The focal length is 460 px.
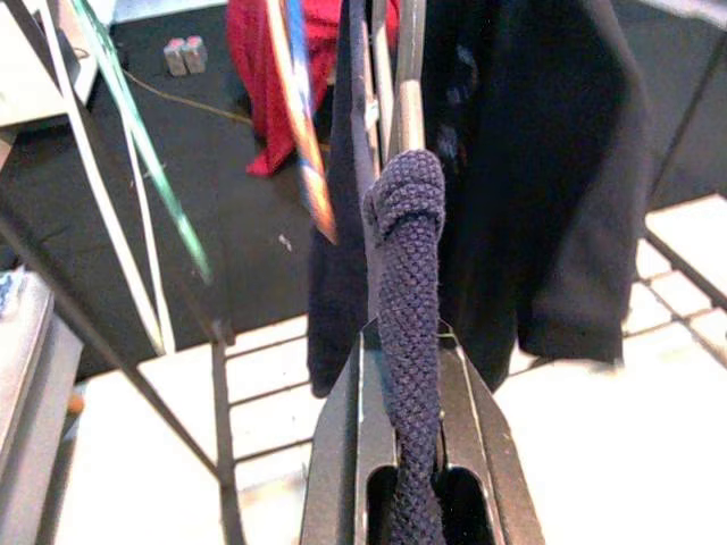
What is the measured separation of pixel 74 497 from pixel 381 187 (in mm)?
1086

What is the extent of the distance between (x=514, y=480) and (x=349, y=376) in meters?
0.03

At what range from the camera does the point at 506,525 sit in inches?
2.42

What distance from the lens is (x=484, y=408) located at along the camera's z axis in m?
0.07

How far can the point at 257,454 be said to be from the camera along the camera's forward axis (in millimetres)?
922

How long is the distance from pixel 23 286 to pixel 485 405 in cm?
96.5

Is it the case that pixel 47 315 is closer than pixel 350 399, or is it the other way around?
pixel 350 399

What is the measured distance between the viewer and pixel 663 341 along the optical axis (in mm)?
968

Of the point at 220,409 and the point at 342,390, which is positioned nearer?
the point at 342,390

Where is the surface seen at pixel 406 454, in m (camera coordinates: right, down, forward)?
(0.006, 0.027, 0.067)

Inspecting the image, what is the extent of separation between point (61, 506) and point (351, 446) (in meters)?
1.08

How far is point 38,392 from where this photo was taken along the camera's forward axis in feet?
2.41

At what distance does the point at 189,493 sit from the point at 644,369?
3.024ft

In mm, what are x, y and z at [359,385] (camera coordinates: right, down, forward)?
(-1, 18, 75)

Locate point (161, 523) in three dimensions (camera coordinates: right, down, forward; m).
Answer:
(-0.372, 0.459, 0.844)

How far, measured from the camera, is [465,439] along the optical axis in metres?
0.07

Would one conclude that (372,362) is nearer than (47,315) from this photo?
Yes

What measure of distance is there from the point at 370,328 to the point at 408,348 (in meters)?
0.01

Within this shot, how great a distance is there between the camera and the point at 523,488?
64mm

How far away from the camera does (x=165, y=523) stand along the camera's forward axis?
2.769 ft

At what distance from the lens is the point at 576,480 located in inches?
31.48
